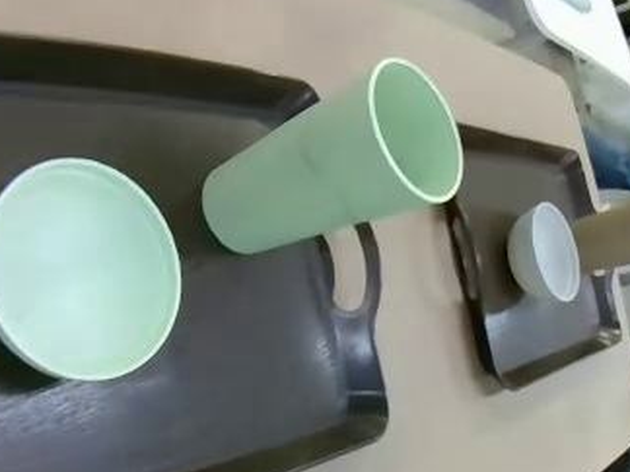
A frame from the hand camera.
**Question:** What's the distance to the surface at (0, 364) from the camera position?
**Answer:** Around 37.1cm

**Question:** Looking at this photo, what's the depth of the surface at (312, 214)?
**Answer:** Around 45.6cm

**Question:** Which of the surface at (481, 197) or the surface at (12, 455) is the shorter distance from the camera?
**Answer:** The surface at (12, 455)

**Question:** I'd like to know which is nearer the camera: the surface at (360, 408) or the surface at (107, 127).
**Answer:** The surface at (107, 127)

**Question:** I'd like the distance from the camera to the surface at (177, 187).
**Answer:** Around 52.4cm

